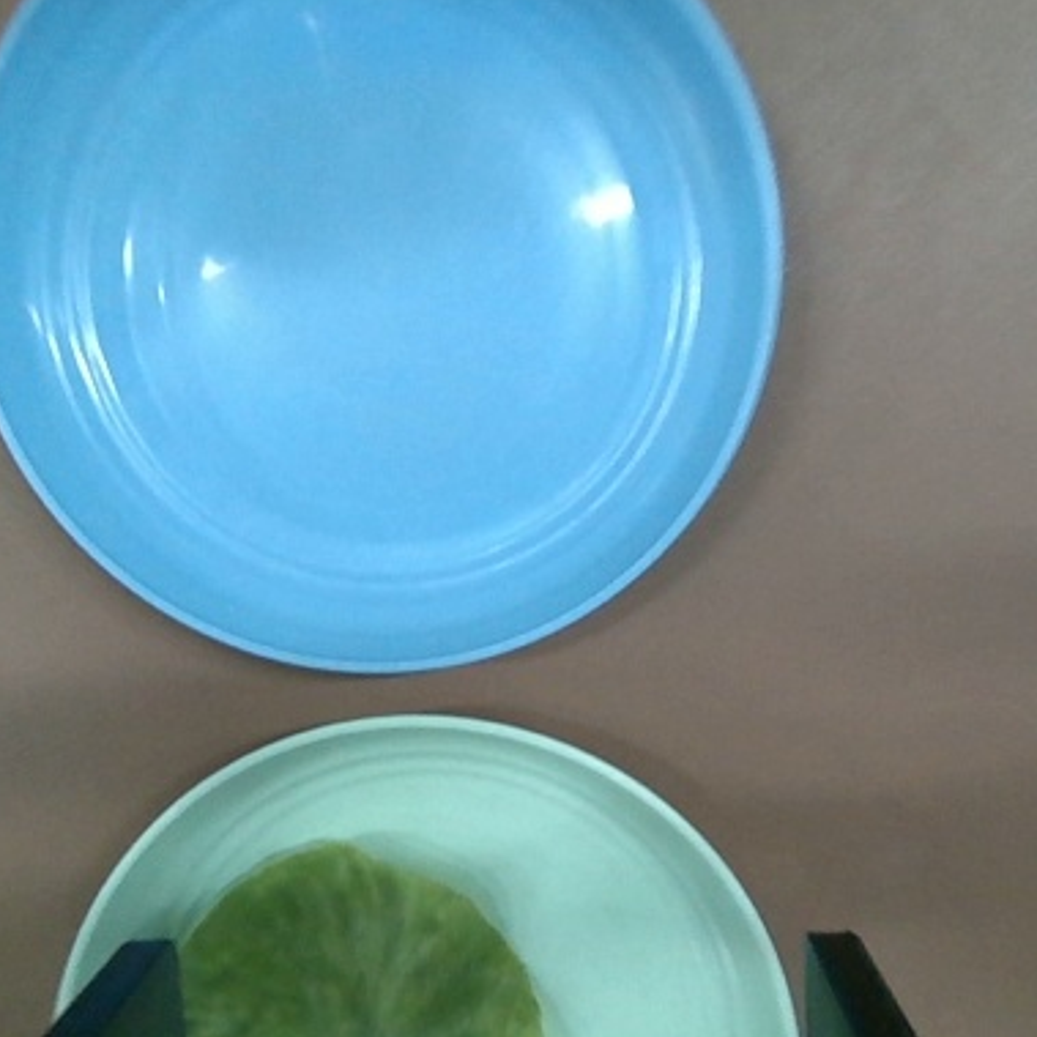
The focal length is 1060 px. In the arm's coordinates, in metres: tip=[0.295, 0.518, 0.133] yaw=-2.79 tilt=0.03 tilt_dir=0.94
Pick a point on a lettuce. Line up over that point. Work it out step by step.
Lettuce: at (368, 1024)
Spot straight below the gripper: (531, 730)
Gap right in the picture ~ -0.046 m
Gap up in the picture ~ -0.081 m
Picture right, in the arm's axes = (cos(yaw), sin(yaw)) = (cos(-2.79), sin(-2.79)) = (-0.939, -0.344)
Picture up, in the arm's axes = (-sin(yaw), cos(yaw)) = (0.344, -0.939)
Move = gap right * picture right + gap up * picture up = -0.046 * (-0.939, -0.344) + (-0.081) * (0.344, -0.939) = (0.015, 0.092) m
New position = tip + move = (0.295, 0.518) + (0.015, 0.092) = (0.310, 0.610) m
Length of the move = sqrt(0.015**2 + 0.092**2) = 0.093 m
Lined up before moving (within 0.02 m)? 0.093 >= 0.02, so no
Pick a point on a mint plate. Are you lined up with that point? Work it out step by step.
Mint plate: at (641, 915)
Spot straight below the gripper: (531, 730)
Gap right in the picture ~ 0.029 m
Gap up in the picture ~ -0.054 m
Picture right, in the arm's axes = (cos(yaw), sin(yaw)) = (cos(-2.79), sin(-2.79)) = (-0.939, -0.344)
Picture up, in the arm's axes = (-sin(yaw), cos(yaw)) = (0.344, -0.939)
Move = gap right * picture right + gap up * picture up = 0.029 * (-0.939, -0.344) + (-0.054) * (0.344, -0.939) = (-0.046, 0.041) m
New position = tip + move = (0.295, 0.518) + (-0.046, 0.041) = (0.249, 0.559) m
Length of the move = sqrt((-0.046)**2 + 0.041**2) = 0.062 m
Lined up (within 0.02 m)? 0.062 >= 0.02, so no
